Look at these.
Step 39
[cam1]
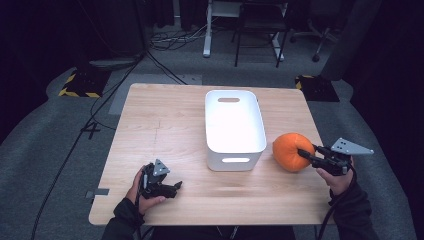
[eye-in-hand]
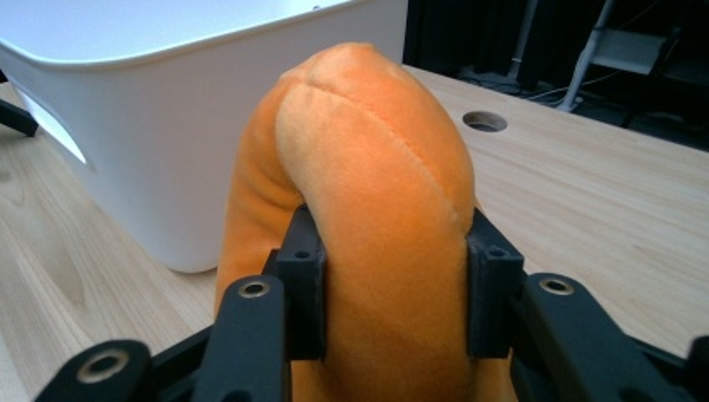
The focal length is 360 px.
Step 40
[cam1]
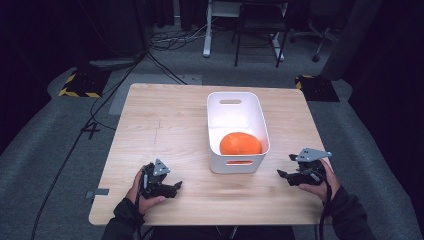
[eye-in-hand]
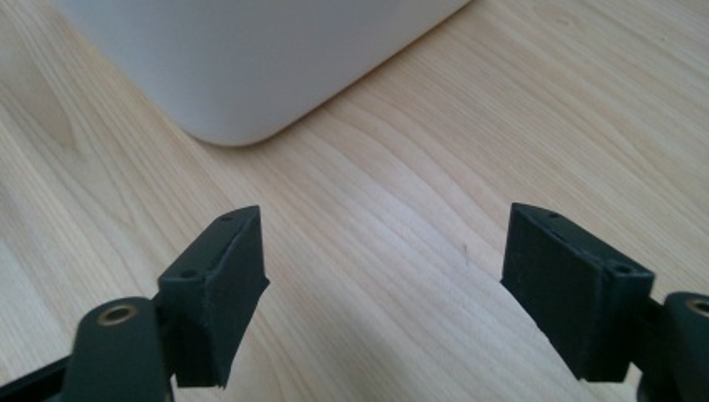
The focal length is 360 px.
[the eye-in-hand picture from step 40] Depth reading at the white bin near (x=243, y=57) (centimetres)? 13.5
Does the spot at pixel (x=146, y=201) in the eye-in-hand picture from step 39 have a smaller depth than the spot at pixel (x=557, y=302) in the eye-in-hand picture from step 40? No
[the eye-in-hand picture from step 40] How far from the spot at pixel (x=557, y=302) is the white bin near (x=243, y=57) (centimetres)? 12.7
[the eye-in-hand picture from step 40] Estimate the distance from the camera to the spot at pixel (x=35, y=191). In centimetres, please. 15.1
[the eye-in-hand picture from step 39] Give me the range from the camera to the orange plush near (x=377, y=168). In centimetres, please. 7.5
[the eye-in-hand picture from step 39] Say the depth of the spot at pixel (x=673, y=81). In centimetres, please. 112.4
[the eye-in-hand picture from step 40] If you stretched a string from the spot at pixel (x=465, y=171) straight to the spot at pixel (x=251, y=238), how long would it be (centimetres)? 12.9
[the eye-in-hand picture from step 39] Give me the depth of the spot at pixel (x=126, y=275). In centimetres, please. 24.5
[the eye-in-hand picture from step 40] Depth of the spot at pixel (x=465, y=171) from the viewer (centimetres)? 18.5
